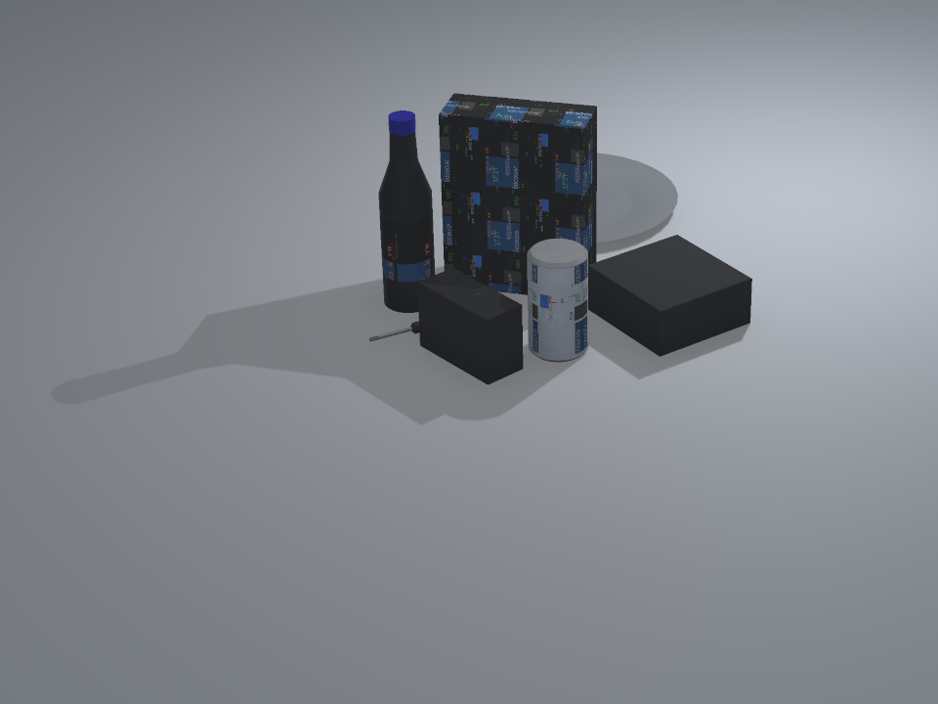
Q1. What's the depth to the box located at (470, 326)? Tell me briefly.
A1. That's 239cm.

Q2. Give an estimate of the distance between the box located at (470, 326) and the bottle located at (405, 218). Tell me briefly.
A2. Looks like 17cm.

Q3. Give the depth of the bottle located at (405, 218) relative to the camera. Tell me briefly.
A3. Depth: 249cm.

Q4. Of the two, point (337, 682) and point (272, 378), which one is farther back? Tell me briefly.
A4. Farther: point (272, 378)

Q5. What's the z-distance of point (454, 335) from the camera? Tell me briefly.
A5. Roughly 242cm from the viewpoint.

